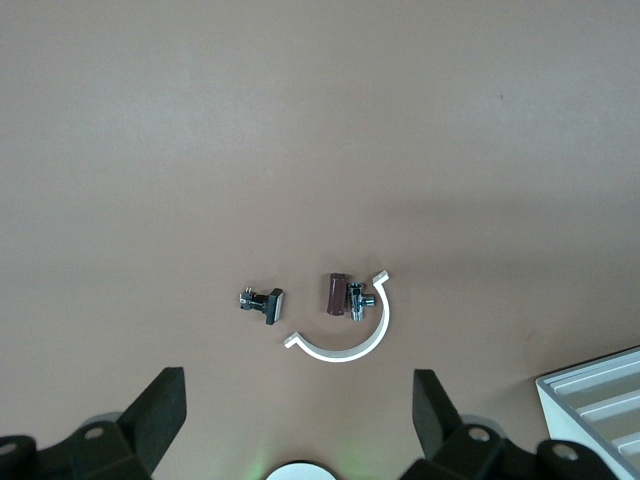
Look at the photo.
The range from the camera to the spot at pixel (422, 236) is 60 cm.
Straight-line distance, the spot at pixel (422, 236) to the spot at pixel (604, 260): 30 cm.
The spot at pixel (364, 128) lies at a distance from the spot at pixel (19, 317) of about 63 cm.
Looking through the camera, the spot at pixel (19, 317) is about 63 cm away.
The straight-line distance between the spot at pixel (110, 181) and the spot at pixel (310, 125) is 31 cm.
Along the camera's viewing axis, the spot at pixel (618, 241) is 61 cm out.
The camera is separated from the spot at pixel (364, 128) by 56 cm.
